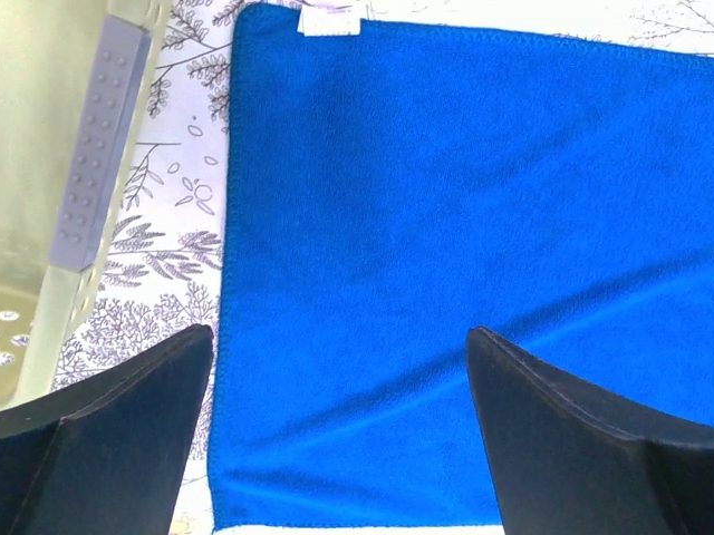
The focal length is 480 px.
Query: Need to know the nearer one: point [7, 371] or point [608, 435]. Tell me briefly.
Result: Point [608, 435], it seems.
Query: From where this photo was taken, how far away is point [665, 126]? Tell me briefly.
Result: Depth: 25.0 cm.
Query: Depth estimate for point [278, 157], please. Tell me briefly.
Result: 23.1 cm.
Query: How far is point [674, 381] from me, looking through this camera? Tell me briefly.
Result: About 29.5 cm from the camera.
Query: Point [491, 497] is how far from the camera? Tell me briefly.
Result: Roughly 30.4 cm.
